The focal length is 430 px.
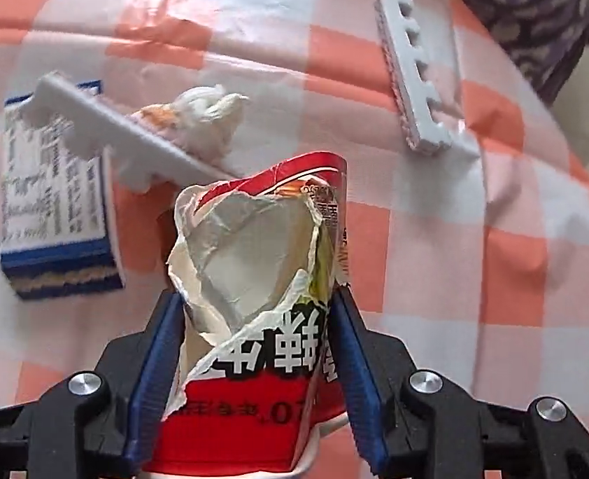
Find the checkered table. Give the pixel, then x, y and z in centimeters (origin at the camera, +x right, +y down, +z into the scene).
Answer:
(403,236), at (5.8, -0.1, 22.3)

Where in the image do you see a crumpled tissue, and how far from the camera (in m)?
[206,117], 0.175 m

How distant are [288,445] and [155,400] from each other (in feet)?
0.119

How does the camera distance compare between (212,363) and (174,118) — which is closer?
(212,363)

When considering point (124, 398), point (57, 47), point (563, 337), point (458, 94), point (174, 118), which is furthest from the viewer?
point (458, 94)

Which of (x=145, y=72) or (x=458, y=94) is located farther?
(x=458, y=94)

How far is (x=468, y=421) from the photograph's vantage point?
6.8cm

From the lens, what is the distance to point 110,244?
0.175 m

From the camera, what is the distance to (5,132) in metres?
0.177

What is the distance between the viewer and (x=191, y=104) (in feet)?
0.579

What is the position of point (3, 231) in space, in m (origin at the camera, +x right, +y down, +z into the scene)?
(-0.133, -0.001, 0.167)

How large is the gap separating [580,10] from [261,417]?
45.4 cm

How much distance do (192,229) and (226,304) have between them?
25mm

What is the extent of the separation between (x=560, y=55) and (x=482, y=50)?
15.7 centimetres

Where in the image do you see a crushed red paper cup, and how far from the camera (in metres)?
[258,327], 0.101 metres

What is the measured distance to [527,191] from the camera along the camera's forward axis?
0.248 meters

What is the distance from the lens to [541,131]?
0.279 m

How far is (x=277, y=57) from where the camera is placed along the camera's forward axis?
22.5cm

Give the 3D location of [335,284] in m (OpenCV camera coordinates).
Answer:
(0.011, 0.012, 0.115)

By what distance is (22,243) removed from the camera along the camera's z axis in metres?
0.167
